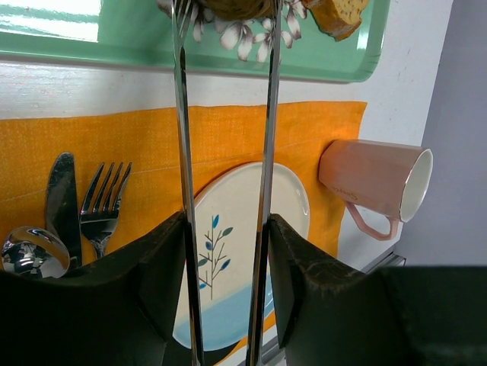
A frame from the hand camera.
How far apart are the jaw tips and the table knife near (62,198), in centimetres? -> From the end effector fingertips to the table knife near (62,198) it is 11.2 cm.
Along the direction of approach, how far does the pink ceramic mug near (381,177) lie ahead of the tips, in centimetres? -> The along-axis distance from the fingertips to the pink ceramic mug near (381,177) works out to 12.7 cm.
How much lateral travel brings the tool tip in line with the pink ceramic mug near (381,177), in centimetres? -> The left/right displacement of the pink ceramic mug near (381,177) relative to the tool tip is 15.8 cm to the right.
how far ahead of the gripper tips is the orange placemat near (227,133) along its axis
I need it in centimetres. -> Ignoring sideways offset, the orange placemat near (227,133) is ahead of the fingertips along the gripper's pointing direction by 11.6 cm.
